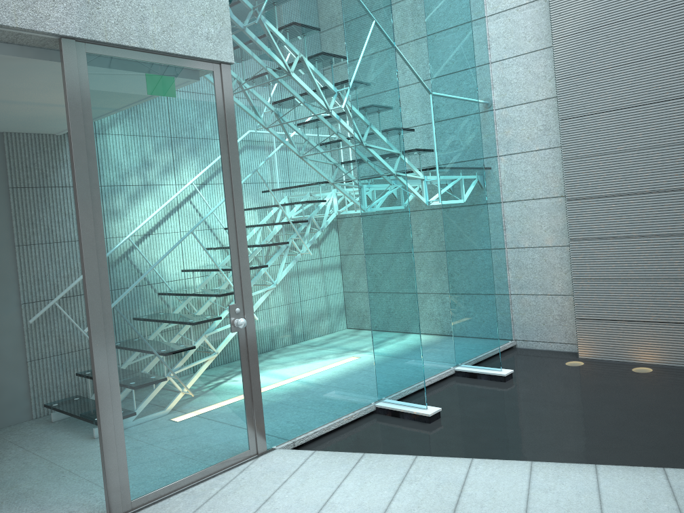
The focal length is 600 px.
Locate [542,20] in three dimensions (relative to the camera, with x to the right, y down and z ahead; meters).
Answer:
(1.63, -1.91, 4.81)

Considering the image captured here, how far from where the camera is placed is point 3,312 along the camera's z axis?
162 inches

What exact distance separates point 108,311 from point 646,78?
3828 mm

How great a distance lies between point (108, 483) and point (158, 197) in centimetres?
126

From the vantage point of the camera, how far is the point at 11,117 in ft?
12.1

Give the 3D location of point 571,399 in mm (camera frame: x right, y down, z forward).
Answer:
(1430, 890, 3783)

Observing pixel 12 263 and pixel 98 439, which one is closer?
pixel 98 439

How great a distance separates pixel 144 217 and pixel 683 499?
98.5 inches

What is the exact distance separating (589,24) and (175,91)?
10.4 feet

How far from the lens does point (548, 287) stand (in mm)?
5026

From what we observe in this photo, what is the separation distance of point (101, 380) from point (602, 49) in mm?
4001

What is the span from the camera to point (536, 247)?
16.6 feet

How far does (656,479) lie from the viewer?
251 cm

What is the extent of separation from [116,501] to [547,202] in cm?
385

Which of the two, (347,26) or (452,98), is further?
(452,98)

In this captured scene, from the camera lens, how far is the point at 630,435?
10.3 feet

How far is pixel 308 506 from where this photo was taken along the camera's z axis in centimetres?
256

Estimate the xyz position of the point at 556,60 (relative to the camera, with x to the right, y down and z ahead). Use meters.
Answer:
(1.65, -1.52, 4.59)

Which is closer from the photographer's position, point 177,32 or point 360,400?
point 177,32

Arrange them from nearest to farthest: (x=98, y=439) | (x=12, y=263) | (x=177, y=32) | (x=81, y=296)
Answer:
(x=177, y=32), (x=98, y=439), (x=12, y=263), (x=81, y=296)

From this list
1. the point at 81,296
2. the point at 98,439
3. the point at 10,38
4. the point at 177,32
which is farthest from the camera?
the point at 81,296

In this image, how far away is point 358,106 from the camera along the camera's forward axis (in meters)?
3.76

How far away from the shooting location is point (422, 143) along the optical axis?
172 inches
